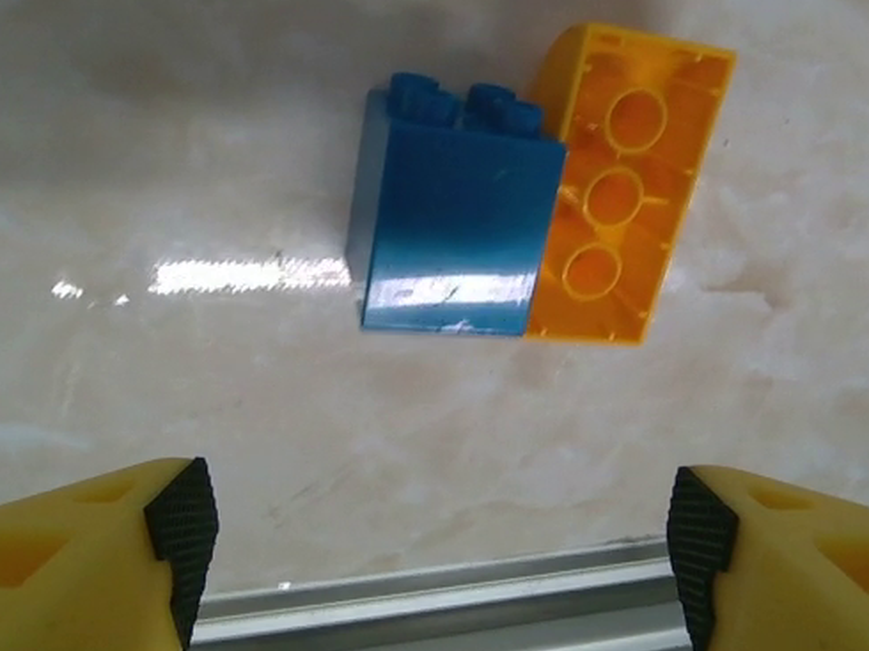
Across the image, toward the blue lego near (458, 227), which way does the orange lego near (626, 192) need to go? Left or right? left
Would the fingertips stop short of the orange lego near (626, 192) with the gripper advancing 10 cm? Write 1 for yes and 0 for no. 0
